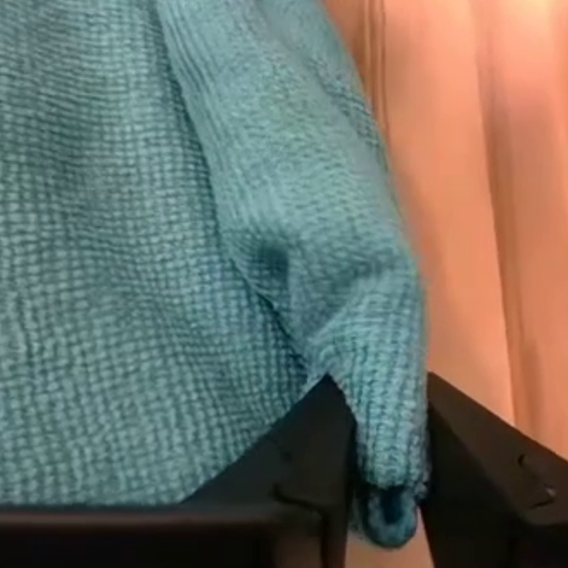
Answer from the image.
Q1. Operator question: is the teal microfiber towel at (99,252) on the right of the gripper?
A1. no

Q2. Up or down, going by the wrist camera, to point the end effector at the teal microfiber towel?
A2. up

